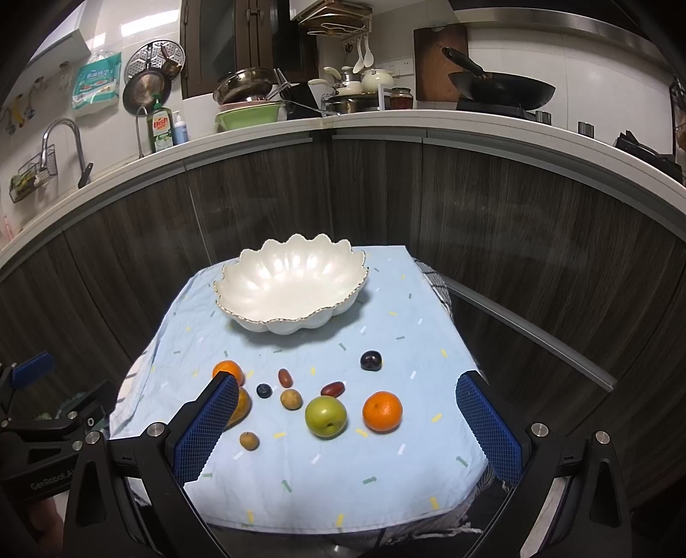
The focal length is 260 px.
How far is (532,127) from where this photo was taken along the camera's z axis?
271 millimetres

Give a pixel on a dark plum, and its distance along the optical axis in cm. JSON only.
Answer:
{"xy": [371, 360], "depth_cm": 34.5}

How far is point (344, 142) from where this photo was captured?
2.225 feet

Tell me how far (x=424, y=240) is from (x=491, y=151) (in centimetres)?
27.9

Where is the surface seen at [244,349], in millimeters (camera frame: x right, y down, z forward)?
(-166, 86, 401)

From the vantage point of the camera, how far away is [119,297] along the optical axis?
0.541 m

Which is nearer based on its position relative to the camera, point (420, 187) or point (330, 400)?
point (330, 400)

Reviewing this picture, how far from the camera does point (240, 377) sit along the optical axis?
33.7 cm

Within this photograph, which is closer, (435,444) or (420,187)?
(435,444)

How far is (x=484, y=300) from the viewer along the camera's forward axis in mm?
538

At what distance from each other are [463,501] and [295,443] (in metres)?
0.198

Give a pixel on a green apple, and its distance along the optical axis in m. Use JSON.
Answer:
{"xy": [325, 416], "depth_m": 0.260}

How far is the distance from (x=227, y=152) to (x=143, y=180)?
23.8 centimetres

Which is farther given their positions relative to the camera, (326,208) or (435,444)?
(326,208)

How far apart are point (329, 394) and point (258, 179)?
624 millimetres

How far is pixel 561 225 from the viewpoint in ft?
1.065

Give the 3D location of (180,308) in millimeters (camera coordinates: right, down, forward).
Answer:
(-351, 27, 482)

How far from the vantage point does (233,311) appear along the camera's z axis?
0.424 meters

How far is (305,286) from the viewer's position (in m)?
0.530

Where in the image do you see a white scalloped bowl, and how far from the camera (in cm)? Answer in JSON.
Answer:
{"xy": [292, 329], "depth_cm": 37.9}
